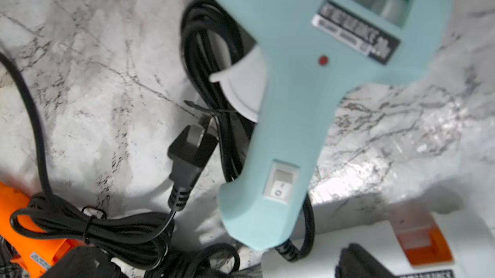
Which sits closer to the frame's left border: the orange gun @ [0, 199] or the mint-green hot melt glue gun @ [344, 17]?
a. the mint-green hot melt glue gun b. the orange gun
b
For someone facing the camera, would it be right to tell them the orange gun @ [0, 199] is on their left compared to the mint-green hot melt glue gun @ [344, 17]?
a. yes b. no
b
